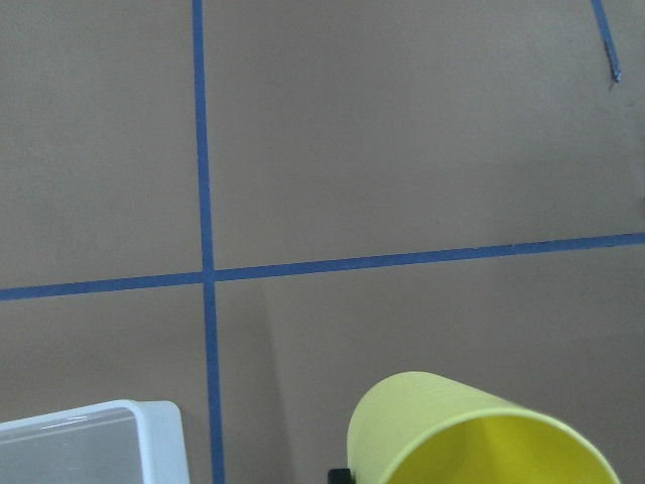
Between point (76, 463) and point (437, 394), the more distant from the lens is point (76, 463).
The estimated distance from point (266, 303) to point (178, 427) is 12 cm.
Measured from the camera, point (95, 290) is 40 cm away.
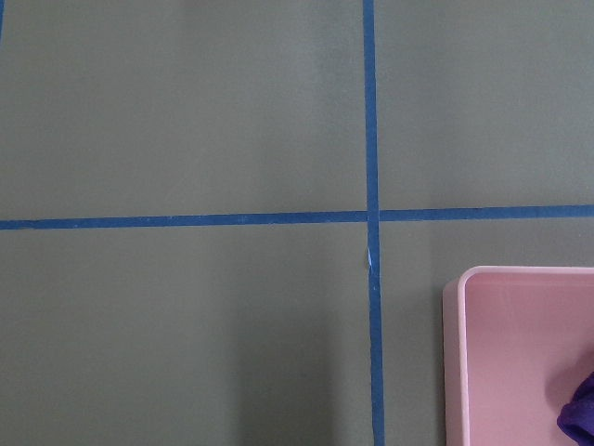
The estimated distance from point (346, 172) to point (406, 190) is 6 cm.
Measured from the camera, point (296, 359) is 38 cm away.
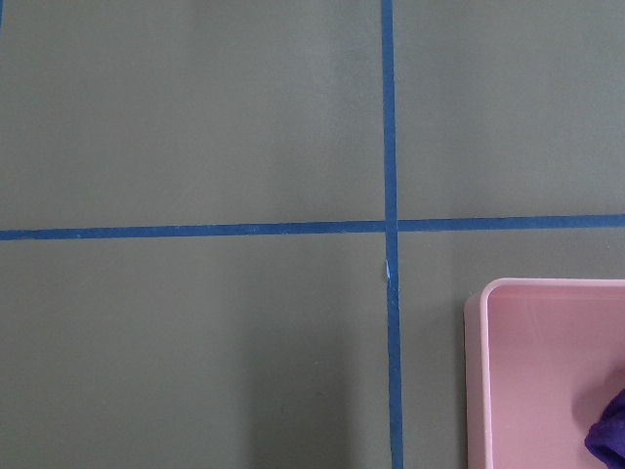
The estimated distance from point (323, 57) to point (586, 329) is 32 cm.
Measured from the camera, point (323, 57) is 42 cm away.
